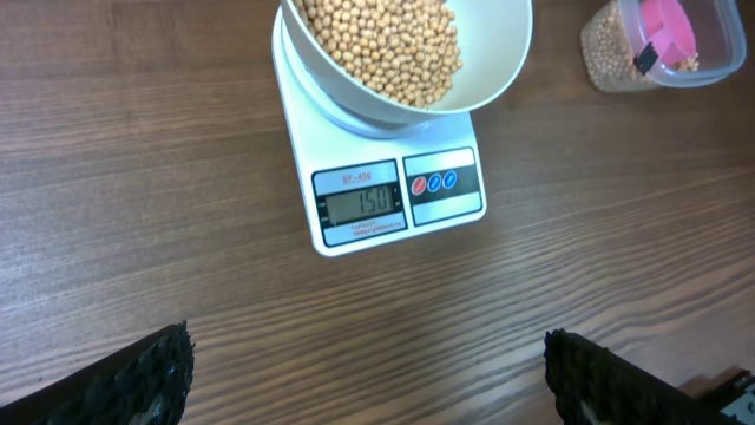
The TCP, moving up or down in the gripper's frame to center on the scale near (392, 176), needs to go 3.2 cm down.
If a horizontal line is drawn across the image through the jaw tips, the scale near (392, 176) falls above it.
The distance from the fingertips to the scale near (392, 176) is 20.8 cm.
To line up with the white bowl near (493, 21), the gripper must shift right.
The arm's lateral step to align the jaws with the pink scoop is 27.5 cm right.
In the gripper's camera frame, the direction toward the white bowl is up.
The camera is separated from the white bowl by 27.5 cm.
